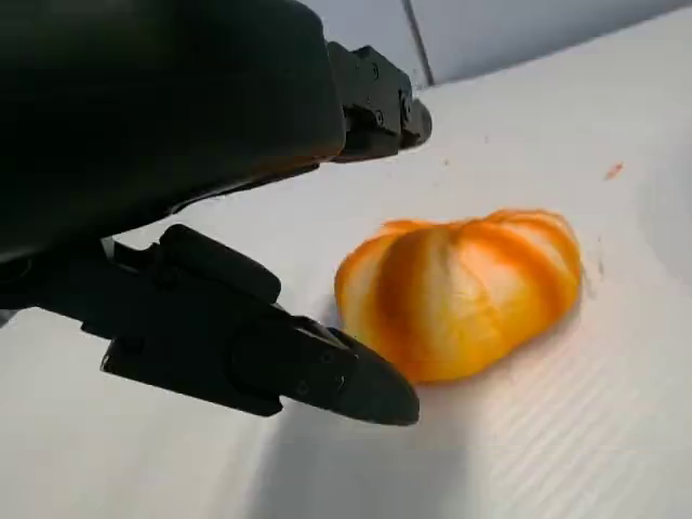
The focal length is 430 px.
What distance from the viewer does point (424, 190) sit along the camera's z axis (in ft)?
0.97

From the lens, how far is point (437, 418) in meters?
0.16

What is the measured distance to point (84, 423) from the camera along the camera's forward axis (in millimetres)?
238

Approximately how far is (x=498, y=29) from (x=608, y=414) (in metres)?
0.40

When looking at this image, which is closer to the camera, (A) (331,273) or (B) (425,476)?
(B) (425,476)

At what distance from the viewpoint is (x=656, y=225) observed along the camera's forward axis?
7.42 inches

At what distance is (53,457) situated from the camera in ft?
0.73

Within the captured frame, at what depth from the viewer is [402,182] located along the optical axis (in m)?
0.32

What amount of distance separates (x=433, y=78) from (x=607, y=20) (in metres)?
0.16

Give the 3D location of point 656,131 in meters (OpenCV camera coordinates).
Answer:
(0.176, -0.075, 0.242)

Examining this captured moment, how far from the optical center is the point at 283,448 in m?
0.17

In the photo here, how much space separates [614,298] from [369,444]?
4.40 inches

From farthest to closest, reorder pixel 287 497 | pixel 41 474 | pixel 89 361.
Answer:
pixel 89 361 > pixel 41 474 > pixel 287 497

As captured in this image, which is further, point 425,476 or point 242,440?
point 242,440

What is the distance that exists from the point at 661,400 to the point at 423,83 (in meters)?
0.41

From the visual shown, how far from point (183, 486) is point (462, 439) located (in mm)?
119

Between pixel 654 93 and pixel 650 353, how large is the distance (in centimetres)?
21.5

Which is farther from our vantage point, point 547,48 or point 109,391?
point 547,48

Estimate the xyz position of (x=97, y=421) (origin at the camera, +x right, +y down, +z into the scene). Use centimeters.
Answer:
(-14.2, 9.0, 23.6)

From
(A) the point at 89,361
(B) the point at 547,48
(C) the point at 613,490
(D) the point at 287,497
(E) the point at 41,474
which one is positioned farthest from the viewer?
(B) the point at 547,48

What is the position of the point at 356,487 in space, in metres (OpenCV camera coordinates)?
(0.002, 0.079, 0.148)

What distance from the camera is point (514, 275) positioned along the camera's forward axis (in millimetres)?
159

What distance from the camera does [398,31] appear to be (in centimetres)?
43.0
